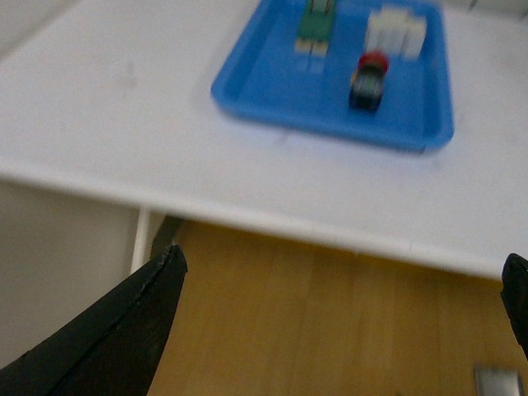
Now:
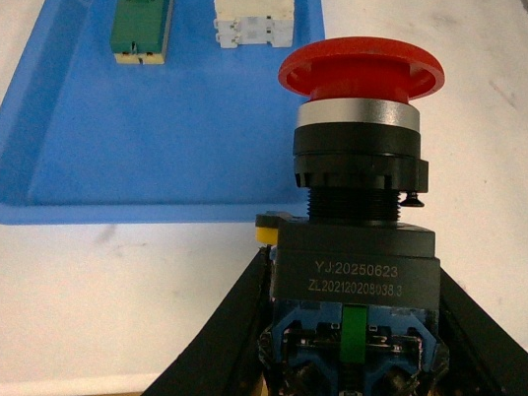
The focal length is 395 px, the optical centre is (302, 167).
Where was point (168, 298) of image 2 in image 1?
[320, 184]
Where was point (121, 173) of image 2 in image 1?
[293, 110]
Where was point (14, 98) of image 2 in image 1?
[237, 51]
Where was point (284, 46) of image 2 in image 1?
[412, 57]
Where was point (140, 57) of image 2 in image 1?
[312, 47]
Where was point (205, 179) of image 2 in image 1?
[350, 123]
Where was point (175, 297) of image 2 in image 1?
[325, 184]
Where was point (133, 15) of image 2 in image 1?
[312, 20]
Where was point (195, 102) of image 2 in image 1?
[346, 80]
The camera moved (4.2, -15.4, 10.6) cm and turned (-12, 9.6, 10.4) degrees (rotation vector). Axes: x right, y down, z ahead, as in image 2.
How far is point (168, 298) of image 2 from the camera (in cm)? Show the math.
Same point in image 1: (320, 184)
Lens distortion: small
Corrected for the turn = (320, 184) rotated by (12, -9.6, -10.4) degrees = (249, 103)
Shift in y = 103 - 298 = -195 px
Pixels from centre = 103 - 167 = -64 px
Depth = (focal length * move down - pixels from centre * move ahead) / shift = (395 * (-15.4) - (-64) * 10.6) / (-195) = (-6083 - (-678.4)) / (-195) = -5404.6 / (-195) = 27.7 cm
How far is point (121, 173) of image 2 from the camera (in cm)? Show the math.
Same point in image 1: (293, 110)
Lens distortion: small
Corrected for the turn = (293, 110) rotated by (12, -9.6, -10.4) degrees = (205, 29)
Shift in y = 29 - 173 = -144 px
Pixels from centre = 29 - 167 = -138 px
Depth = (focal length * move down - pixels from centre * move ahead) / shift = (395 * (-15.4) - (-138) * 10.6) / (-144) = (-6083 - (-1462.8)) / (-144) = -4620.2 / (-144) = 32.1 cm
